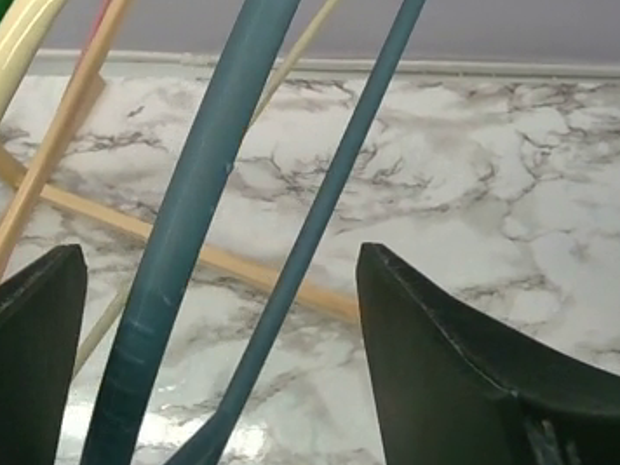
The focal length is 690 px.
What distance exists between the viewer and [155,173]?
2.126 ft

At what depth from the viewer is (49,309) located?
12.1cm

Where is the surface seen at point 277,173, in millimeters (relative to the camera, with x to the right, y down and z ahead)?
(-31, -56, 634)

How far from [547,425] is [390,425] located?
0.067 metres

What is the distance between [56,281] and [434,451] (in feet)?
0.241

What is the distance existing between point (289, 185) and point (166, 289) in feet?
1.701

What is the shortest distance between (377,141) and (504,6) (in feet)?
0.528

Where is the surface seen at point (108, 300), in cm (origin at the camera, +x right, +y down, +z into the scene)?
(-18.1, 6.1, 60.9)

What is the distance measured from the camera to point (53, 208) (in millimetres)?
648

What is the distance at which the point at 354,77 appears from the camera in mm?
662

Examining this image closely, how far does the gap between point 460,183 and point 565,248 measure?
9.9cm

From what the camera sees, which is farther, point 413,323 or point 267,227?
point 267,227

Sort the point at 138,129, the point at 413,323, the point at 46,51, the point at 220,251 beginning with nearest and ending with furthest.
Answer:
the point at 413,323
the point at 220,251
the point at 138,129
the point at 46,51

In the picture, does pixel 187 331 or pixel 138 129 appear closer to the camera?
pixel 187 331

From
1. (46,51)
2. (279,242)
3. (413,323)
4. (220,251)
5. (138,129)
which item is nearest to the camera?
(413,323)

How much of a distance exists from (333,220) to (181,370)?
0.183m

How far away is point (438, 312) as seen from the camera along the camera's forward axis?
0.106 m

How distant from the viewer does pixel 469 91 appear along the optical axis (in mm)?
643

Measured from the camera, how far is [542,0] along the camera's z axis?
58.4cm

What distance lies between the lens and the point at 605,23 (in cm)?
60.3

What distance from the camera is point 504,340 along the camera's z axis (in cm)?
9.6

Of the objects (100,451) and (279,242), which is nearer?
(100,451)

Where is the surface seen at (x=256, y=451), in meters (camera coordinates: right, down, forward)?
(-0.043, 0.172, 0.553)
